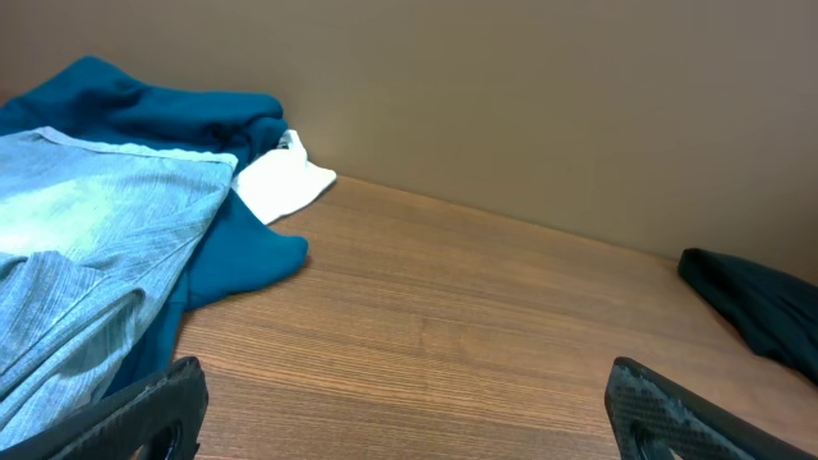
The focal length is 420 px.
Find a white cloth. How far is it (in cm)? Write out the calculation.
Position in the image: (279, 184)
Endpoints: (261, 155), (304, 204)
Apparent size = √((304 − 261)² + (204 − 155)²) = 65 px
Physical size ≈ 8.0 cm
Depth = focal length × physical size ÷ apparent size = 420 × 8.0 ÷ 65 = 51.7 cm
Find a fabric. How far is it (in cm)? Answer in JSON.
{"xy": [762, 299], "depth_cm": 57.1}
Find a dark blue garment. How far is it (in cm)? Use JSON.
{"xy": [92, 102], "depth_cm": 46.2}
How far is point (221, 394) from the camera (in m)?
0.267
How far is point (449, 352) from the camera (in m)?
0.365
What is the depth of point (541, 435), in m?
0.317
